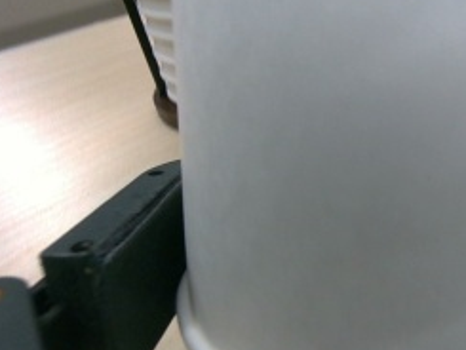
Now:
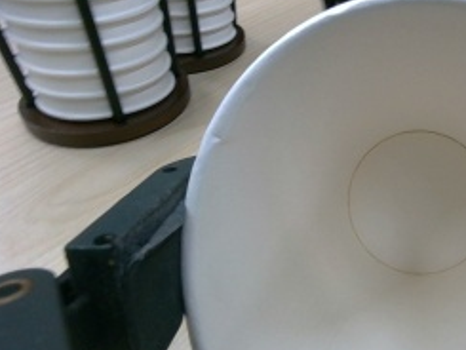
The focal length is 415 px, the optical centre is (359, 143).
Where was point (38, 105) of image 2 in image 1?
[168, 93]
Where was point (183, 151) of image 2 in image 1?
hidden
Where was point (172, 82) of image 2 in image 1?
hidden
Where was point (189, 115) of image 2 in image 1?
hidden
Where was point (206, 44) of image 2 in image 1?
hidden
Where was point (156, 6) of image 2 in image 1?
out of view
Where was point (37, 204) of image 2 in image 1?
hidden
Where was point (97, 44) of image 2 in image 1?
hidden
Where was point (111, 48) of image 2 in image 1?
hidden
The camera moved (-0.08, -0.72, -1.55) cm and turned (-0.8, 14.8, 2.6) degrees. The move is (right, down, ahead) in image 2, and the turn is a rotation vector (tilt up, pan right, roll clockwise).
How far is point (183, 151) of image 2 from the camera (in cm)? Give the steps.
Same point in image 1: hidden, so can't triangulate
Depth by eye ≈ 26.1 cm
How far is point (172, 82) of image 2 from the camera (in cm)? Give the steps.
Same point in image 1: hidden, so can't triangulate
Depth by eye ≈ 29.1 cm
